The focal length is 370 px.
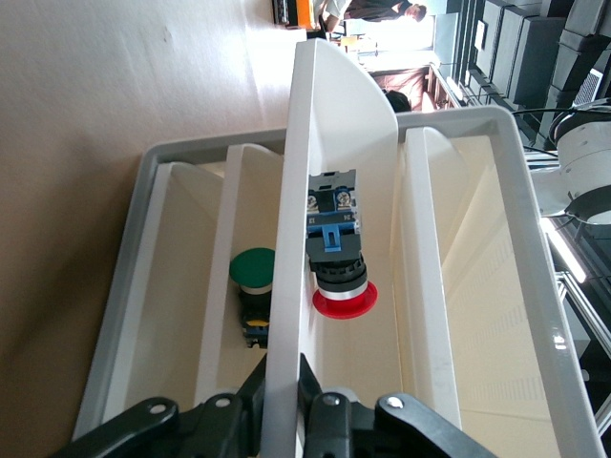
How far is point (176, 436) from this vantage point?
10.0 cm

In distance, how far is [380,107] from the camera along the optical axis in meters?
0.246

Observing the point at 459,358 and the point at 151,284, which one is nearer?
the point at 151,284

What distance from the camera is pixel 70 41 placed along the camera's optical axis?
0.764ft

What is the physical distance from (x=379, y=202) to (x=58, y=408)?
0.258 m

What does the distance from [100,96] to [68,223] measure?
0.096 metres

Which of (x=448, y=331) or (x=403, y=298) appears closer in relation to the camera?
(x=448, y=331)

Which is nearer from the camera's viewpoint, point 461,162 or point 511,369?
point 511,369

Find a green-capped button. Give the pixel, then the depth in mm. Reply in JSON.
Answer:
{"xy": [252, 269], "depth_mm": 249}

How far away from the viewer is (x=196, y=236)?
0.316 metres

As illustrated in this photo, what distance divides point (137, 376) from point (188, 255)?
9.8 cm

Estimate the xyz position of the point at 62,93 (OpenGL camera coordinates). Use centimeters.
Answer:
(-15.2, 8.6, -22.6)

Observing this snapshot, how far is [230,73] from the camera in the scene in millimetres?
517

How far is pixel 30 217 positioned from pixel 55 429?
0.124 metres

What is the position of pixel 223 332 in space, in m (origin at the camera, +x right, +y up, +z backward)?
(-0.052, -0.061, -0.228)

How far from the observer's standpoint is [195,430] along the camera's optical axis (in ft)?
0.323

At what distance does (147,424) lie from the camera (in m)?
0.106

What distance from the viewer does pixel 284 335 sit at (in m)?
0.137
